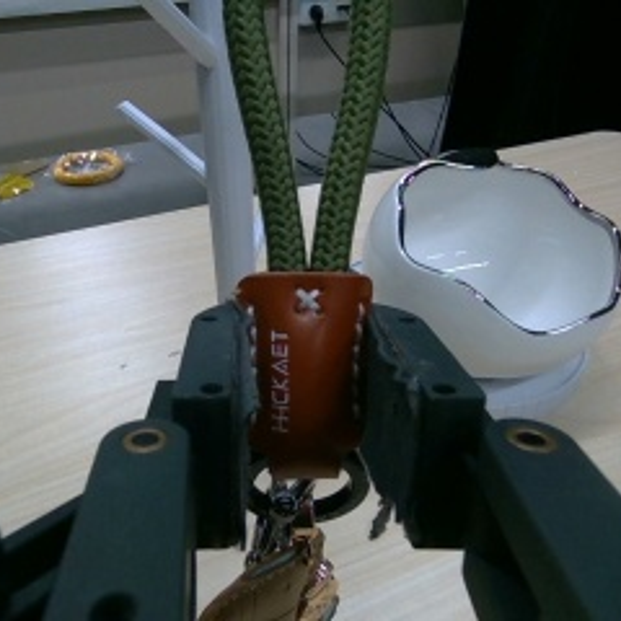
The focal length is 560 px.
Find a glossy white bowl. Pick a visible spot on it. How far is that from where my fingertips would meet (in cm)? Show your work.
Where the fingertips would meet: at (306, 348), depth ≈ 11.4 cm
Glossy white bowl: at (500, 278), depth ≈ 35.5 cm
Ahead = object depth - fingertip depth = 35.5 - 11.4 = 24.1 cm
Right of the fingertips ≈ 14.3 cm
Down from the fingertips ≈ -2.8 cm
Total distance = √(ahead² + right² + down²) = √(24.1² + 14.3² + (-2.8)²) = 28.2 cm
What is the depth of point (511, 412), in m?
0.303
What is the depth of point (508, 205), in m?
0.343
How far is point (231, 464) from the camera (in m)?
0.076
